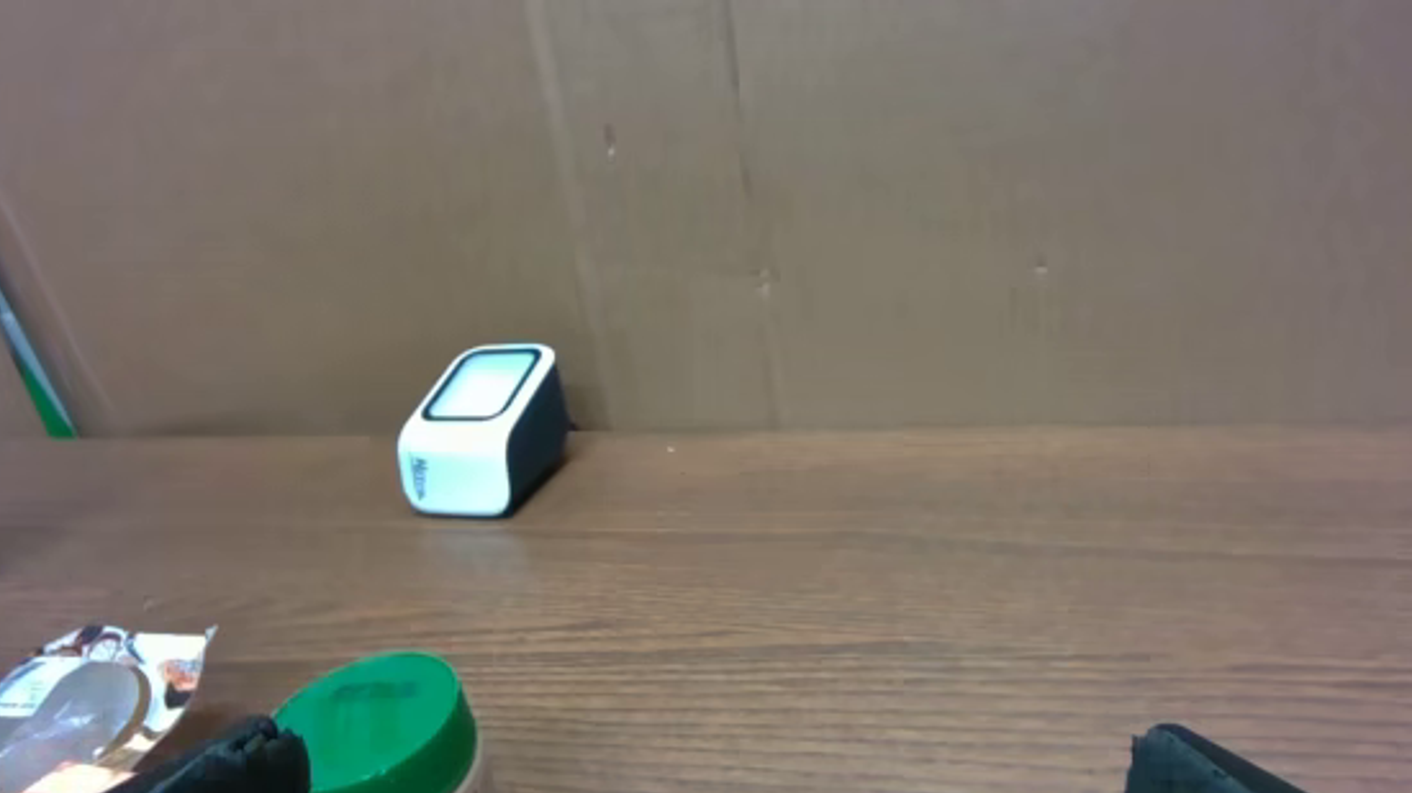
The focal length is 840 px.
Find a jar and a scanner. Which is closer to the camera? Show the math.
Jar: pixel (394, 781), depth: about 25.3 cm
Scanner: pixel (478, 427), depth: about 57.4 cm
Depths: 25.3 < 57.4
Closer: jar
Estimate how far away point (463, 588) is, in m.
0.502
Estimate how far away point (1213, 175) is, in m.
0.506
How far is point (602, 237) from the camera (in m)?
0.637
